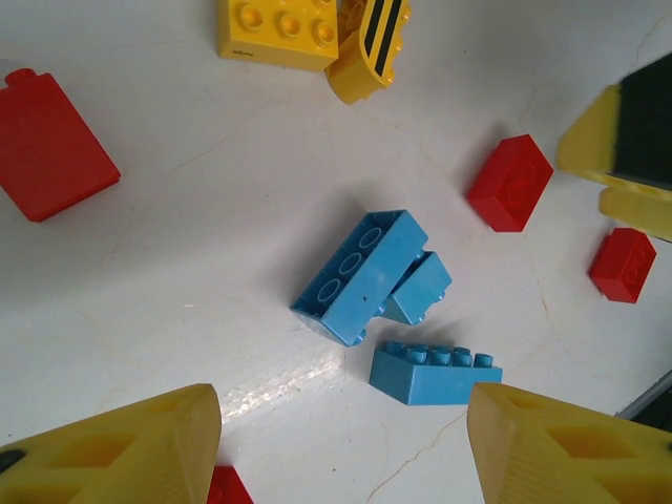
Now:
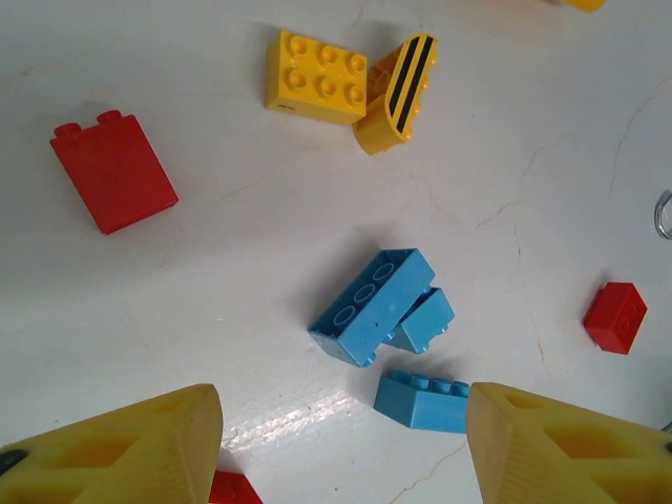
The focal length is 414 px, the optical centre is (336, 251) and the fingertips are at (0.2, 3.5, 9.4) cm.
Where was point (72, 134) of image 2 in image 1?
out of view
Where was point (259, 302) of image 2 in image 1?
[233, 283]
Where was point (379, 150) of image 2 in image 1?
[358, 98]
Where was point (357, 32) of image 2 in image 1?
out of view
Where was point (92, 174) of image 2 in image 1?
[6, 151]
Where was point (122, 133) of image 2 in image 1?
[38, 97]
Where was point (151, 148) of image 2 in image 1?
[78, 114]
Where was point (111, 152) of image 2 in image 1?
[27, 122]
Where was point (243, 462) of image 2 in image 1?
[231, 453]
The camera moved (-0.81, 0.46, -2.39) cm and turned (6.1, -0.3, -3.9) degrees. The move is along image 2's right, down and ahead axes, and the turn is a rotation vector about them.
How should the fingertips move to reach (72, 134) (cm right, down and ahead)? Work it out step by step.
Match in image 1: out of view, so can't triangulate
Depth by eye ≈ 15.3 cm
Right of the camera ≈ -9.9 cm
Down from the camera ≈ -4.4 cm
Offset = (right, down, depth) - fingertips = (-9.9, -4.4, 15.3) - (0.2, 3.5, 9.4) = (-10.1, -7.9, 5.9) cm
Between the fingers? no
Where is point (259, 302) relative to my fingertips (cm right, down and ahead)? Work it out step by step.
Match in image 1: (233, 283)
Lens distortion: small
Corrected for the turn = (233, 283) rotated by (-6.1, 0.3, 3.9) degrees = (230, 321)
Shift in x = 230 - 259 = -29 px
Pixels from centre = 230 - 336 = -106 px
Depth = (focal length * move right - pixels from centre * move ahead) / shift = (414 * (-0.81) - (-106) * (-2.39)) / (-29) = (-335.34 - 253.34) / (-29) = -588.68 / (-29) = 20.3 cm
Right of the camera = (x - centre x) * depth / focal length = (259 - 336) * 20.3 / 414 = -3.8 cm
Down from the camera = (y - centre y) * depth / focal length = (302 - 251) * 20.3 / 414 = 2.5 cm
Offset = (right, down, depth) - fingertips = (-3.8, 2.5, 20.3) - (0.2, 3.5, 9.4) = (-4.0, -1.0, 10.9) cm
Between the fingers? no
